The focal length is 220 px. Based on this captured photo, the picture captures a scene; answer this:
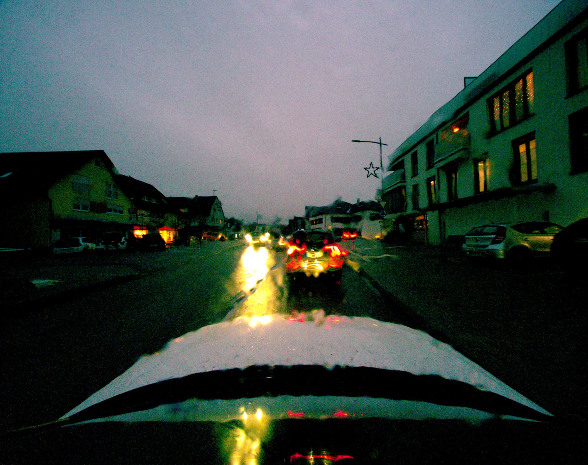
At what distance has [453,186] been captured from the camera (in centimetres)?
1655

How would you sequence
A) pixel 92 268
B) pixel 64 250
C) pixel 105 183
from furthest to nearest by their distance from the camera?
pixel 105 183, pixel 64 250, pixel 92 268

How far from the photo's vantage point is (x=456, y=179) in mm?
16097

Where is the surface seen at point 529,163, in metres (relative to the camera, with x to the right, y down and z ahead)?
(11.61, -3.34, 11.04)

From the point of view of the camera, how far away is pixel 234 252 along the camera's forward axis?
16321 mm

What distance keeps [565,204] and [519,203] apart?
1956mm

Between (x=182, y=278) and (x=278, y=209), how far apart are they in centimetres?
1297

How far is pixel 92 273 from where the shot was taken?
7.42m

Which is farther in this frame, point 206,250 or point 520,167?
point 206,250

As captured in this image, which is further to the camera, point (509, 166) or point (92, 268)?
point (509, 166)

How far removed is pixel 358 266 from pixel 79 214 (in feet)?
109

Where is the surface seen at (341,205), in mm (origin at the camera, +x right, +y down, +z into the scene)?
(13462, -7771, 68068)

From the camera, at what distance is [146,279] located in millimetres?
6999

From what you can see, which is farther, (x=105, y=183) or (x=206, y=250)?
(x=105, y=183)

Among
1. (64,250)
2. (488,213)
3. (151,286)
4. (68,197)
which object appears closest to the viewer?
(151,286)

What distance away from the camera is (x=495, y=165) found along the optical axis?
12617 mm

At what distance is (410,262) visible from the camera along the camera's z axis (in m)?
9.40

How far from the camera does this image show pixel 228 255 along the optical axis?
47.8 ft

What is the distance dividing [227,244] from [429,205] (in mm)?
21900

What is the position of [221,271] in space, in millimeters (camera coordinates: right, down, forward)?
(-3026, 1576, 8705)

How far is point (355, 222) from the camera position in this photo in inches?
2407

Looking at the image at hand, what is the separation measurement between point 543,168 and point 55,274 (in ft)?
65.8

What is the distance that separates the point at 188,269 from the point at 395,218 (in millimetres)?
23476
